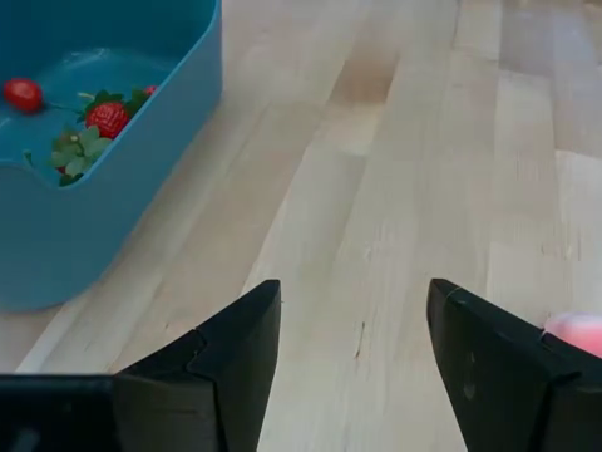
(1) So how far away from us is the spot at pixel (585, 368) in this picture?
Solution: 5.9 centimeters
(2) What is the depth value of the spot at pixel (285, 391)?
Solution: 20.7 centimeters
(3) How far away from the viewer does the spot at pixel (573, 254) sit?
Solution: 25.6 centimeters
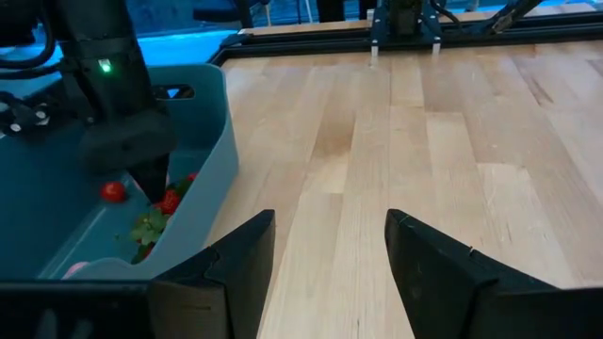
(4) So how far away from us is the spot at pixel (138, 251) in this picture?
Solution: 29.8 centimeters
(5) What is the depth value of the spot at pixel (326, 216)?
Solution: 31.2 centimeters
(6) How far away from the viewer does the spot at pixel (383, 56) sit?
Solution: 55.4 centimeters
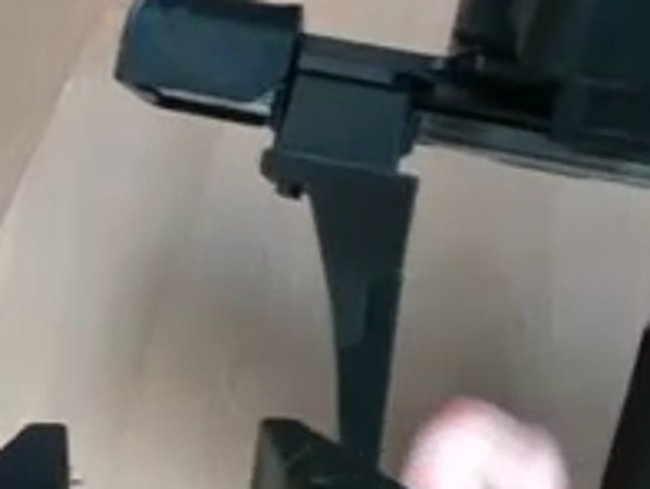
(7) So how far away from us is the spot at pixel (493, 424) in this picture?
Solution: 23.1 centimeters
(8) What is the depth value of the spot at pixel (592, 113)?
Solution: 21.8 centimeters
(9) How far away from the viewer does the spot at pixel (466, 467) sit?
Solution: 22.6 centimeters
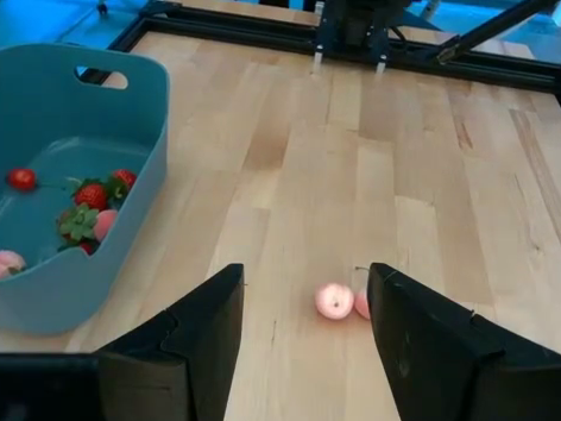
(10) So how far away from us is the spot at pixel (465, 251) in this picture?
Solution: 41.9 centimeters
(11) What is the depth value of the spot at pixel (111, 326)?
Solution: 33.0 centimeters
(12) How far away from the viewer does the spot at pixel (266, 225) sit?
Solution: 41.8 centimeters
